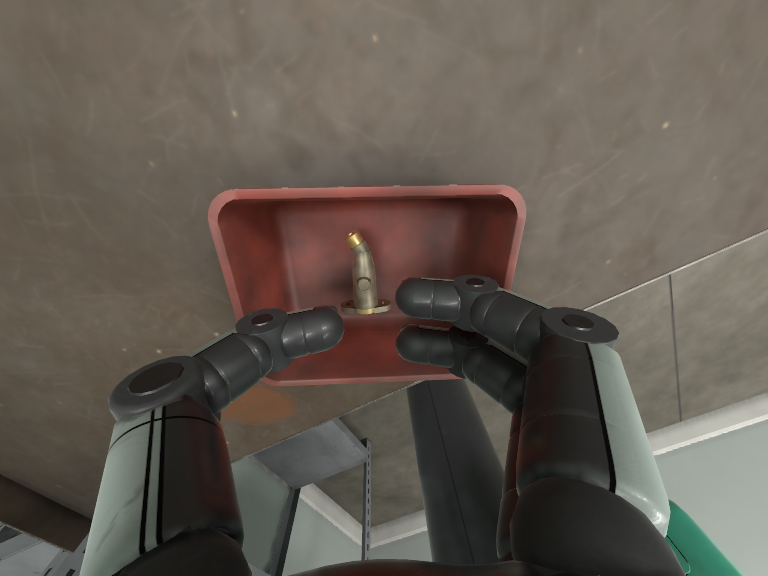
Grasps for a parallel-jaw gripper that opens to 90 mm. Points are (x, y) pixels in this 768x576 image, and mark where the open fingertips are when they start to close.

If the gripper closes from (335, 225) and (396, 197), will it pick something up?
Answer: No

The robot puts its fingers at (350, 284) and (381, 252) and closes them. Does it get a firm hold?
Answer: No

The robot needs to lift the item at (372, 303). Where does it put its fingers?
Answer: [[336, 263], [393, 261]]

